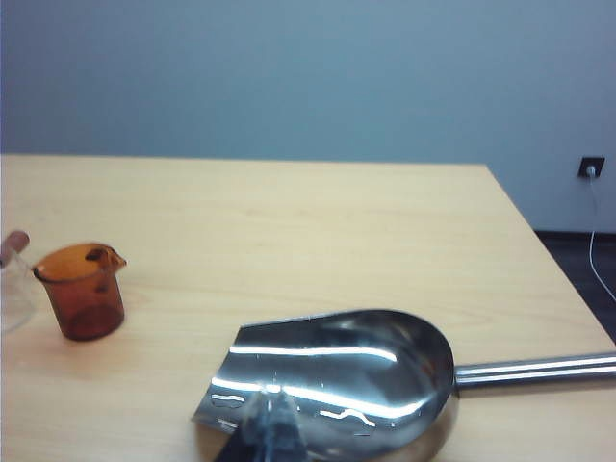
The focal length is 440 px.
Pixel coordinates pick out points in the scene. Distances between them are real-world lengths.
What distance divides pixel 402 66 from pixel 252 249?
4.667 feet

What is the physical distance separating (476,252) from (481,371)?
0.185 metres

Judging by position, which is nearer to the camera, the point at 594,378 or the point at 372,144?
the point at 594,378

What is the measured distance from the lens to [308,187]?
0.641 metres

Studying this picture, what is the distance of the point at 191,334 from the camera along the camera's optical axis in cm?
36.8

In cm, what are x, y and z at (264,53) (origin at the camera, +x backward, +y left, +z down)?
(-168.9, 19.0, -67.8)

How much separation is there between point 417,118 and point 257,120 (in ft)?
2.140

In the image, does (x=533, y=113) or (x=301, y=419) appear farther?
(x=533, y=113)

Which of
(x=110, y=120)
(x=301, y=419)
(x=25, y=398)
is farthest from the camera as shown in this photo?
(x=110, y=120)

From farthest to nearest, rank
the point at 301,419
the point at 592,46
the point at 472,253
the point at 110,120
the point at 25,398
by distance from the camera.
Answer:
the point at 110,120
the point at 592,46
the point at 472,253
the point at 25,398
the point at 301,419

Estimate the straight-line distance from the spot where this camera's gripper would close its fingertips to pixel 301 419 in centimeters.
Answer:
21.0

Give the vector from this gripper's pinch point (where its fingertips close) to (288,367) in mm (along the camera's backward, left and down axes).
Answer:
(-219, 9, 62)

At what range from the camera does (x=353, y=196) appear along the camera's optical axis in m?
0.610

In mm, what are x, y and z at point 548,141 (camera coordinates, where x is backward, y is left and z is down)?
(-1802, -960, -363)

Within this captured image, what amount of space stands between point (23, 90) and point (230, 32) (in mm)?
940

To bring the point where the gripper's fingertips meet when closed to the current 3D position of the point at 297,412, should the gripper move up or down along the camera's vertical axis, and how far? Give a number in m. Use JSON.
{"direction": "down", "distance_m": 0.084}

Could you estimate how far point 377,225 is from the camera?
53.6 centimetres

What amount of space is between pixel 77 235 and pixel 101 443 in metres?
0.302

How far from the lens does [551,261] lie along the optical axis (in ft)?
1.527

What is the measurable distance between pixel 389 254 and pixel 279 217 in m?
0.155

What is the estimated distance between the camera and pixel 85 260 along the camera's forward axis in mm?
375

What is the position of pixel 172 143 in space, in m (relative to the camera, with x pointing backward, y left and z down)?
(-1.889, 0.606, -0.369)

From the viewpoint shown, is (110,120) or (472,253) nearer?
(472,253)

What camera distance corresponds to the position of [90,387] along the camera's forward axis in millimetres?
319

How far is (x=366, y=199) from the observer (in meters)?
0.600

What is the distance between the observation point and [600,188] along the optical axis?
6.202 ft

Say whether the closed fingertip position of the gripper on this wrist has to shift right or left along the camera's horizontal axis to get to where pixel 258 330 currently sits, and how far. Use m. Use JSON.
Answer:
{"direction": "left", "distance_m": 0.033}
